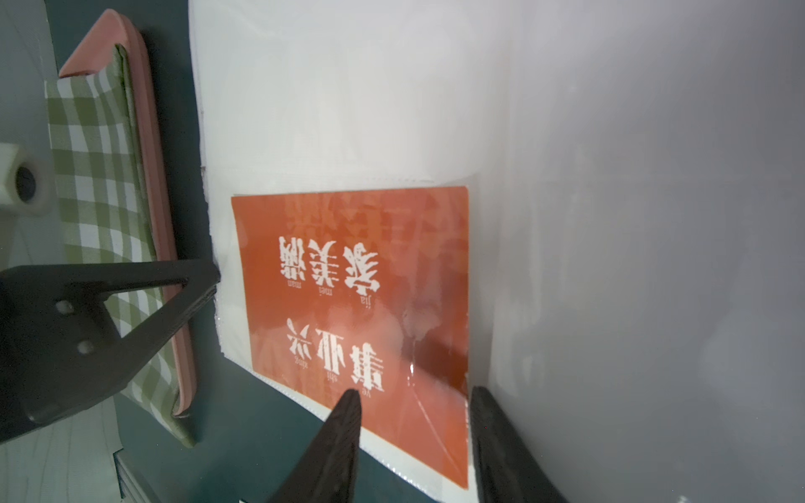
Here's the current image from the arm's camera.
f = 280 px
**Question:** compared to the orange card, is the pink tray seen at x=113, y=30 farther from or closer to the camera?
Options: farther | closer
**Answer:** farther

**Question:** Judging by the photo, is the orange card more to the left or more to the right than the pink tray seen at x=113, y=30?
Options: left | right
**Answer:** right

**Question:** For the orange card to reach the pink tray seen at x=113, y=30, which vertical direction in the image does it need to move?
Options: up | down
**Answer:** up

